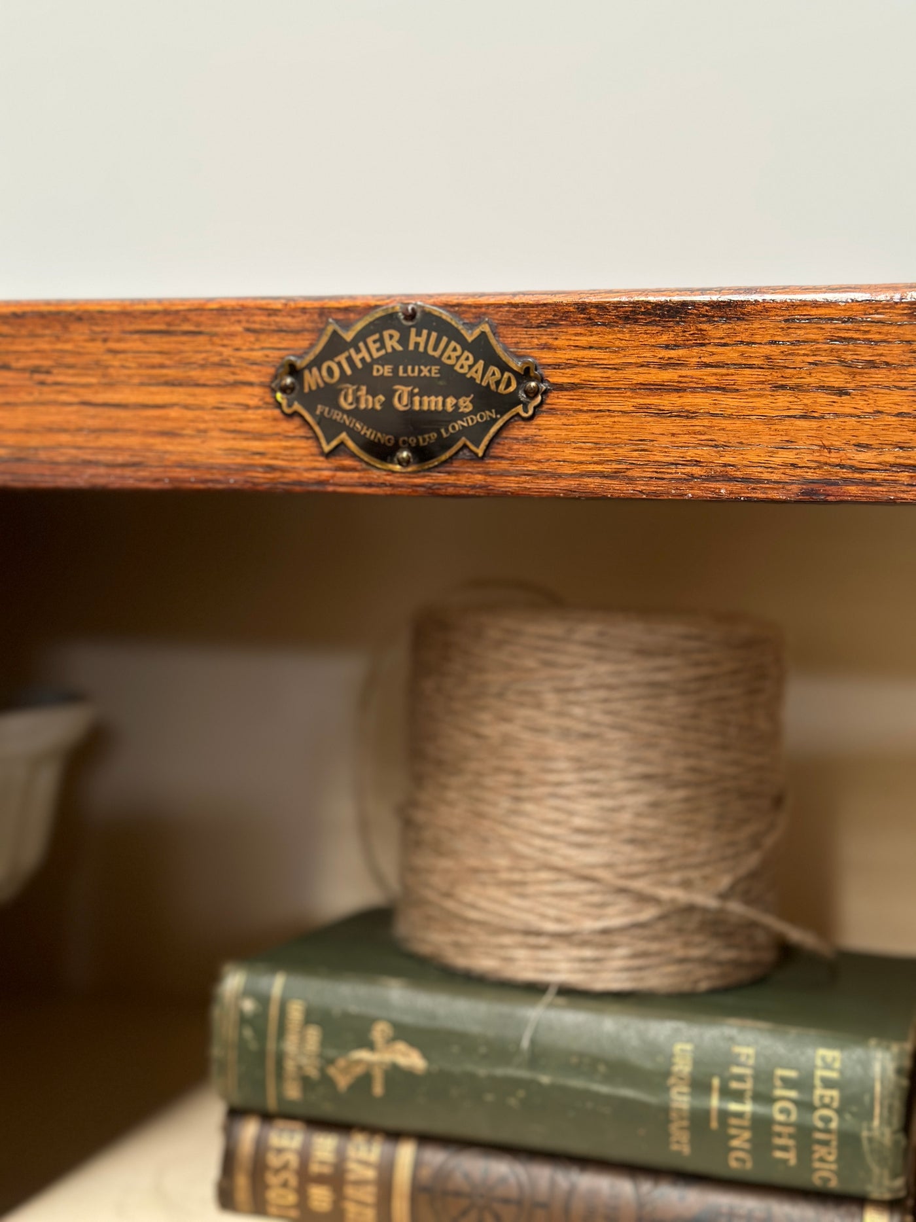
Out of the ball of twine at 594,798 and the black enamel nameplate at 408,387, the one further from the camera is the ball of twine.
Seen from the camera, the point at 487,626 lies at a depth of 46 centimeters.
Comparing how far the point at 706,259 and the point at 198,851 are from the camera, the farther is the point at 198,851.
